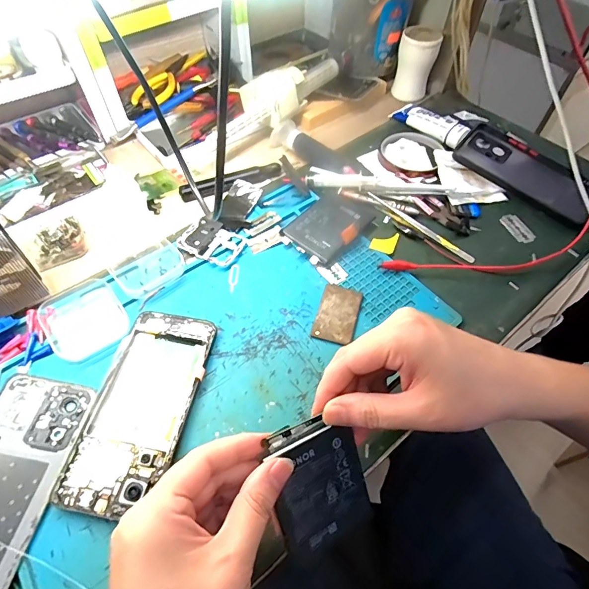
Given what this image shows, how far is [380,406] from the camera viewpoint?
0.768 ft

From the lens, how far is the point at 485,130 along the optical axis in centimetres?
48.6

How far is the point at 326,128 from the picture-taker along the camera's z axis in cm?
54.4

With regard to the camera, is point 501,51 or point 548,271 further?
point 501,51

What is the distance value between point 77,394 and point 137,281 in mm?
114

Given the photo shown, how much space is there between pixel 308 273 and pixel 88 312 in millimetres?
209

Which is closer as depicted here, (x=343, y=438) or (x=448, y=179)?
(x=343, y=438)

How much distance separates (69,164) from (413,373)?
0.482 metres

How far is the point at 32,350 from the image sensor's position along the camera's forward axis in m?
0.330

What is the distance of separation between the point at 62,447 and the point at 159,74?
49.3cm

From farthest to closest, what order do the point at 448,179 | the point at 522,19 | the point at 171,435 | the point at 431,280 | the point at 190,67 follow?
the point at 522,19, the point at 190,67, the point at 448,179, the point at 431,280, the point at 171,435

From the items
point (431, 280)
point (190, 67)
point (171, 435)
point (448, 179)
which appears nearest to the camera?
point (171, 435)

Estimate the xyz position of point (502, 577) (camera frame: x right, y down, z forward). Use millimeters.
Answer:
(219, 297, 408)

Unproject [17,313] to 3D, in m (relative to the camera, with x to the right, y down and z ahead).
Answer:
(-0.254, 0.018, 0.355)

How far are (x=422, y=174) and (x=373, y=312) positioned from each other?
211 millimetres

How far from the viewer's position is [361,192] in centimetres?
44.5

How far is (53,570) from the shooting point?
0.247 m

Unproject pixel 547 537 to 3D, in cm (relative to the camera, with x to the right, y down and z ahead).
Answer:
(30.3, 29.1, 46.4)

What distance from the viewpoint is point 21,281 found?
1.158ft

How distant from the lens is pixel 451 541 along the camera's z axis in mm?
454

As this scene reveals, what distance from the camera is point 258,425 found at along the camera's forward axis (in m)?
0.301

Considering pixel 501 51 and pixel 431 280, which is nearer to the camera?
pixel 431 280

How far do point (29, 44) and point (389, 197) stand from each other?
421 millimetres
